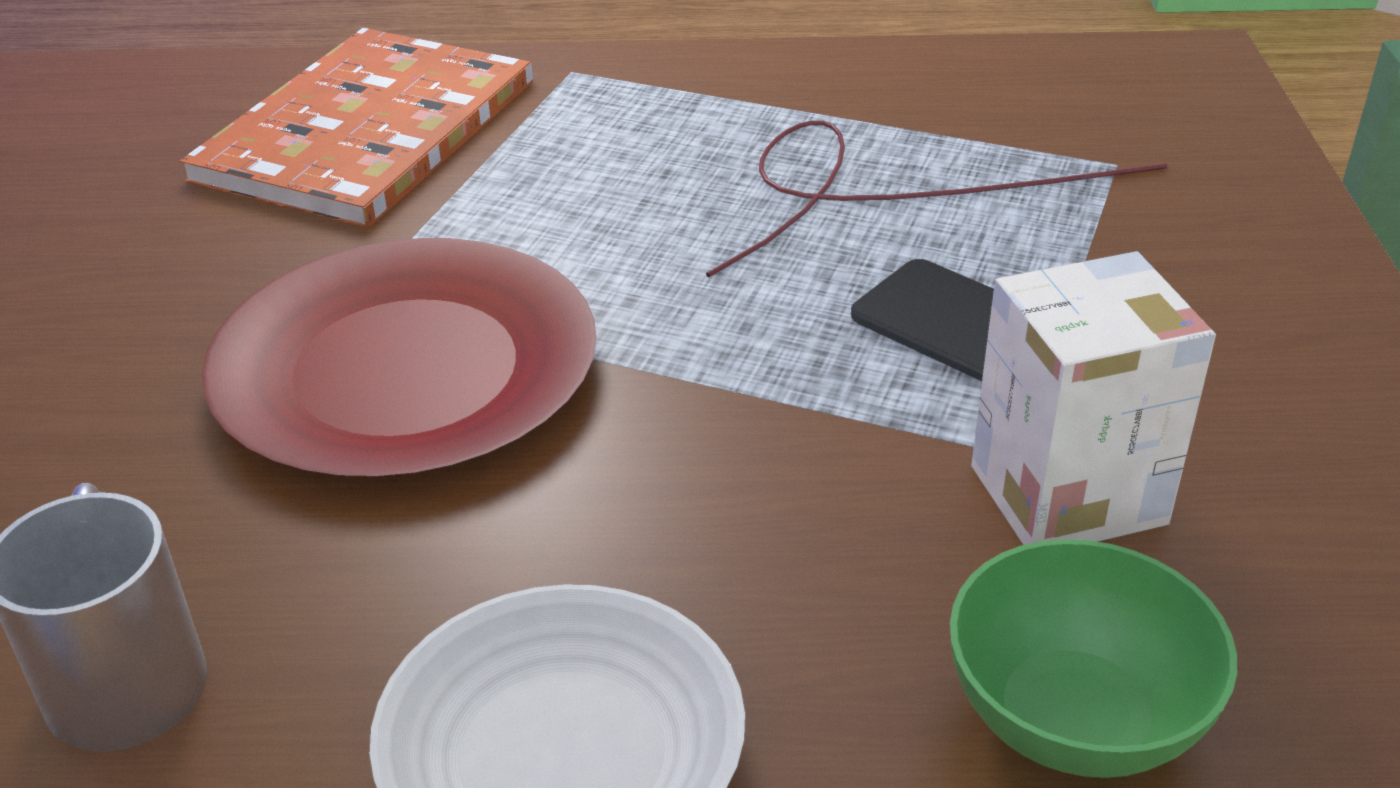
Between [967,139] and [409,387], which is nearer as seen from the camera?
[409,387]

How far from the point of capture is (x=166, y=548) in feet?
2.149

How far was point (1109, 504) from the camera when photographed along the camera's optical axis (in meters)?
0.744

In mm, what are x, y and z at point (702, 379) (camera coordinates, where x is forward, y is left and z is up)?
(866, -1, 8)

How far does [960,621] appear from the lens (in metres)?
0.665

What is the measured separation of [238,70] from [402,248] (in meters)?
0.323

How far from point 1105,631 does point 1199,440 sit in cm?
16.9

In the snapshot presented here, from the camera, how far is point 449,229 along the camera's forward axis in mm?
991

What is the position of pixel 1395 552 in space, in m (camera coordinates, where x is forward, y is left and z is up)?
(0.751, -0.342, -0.078)

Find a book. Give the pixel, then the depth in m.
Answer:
(359, 126), 1.066 m

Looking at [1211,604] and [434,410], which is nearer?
[1211,604]

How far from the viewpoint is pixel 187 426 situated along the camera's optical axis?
84.1 cm

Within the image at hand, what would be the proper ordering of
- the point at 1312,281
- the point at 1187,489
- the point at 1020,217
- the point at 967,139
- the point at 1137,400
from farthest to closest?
the point at 967,139, the point at 1020,217, the point at 1312,281, the point at 1187,489, the point at 1137,400

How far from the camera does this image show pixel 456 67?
113.3cm

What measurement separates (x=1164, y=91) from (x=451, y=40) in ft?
7.969

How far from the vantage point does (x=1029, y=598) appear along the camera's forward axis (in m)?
0.698

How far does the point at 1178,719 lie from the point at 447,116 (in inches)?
26.01

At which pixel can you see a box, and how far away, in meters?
(1088, 398), 0.693 meters

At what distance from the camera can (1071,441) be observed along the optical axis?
708mm
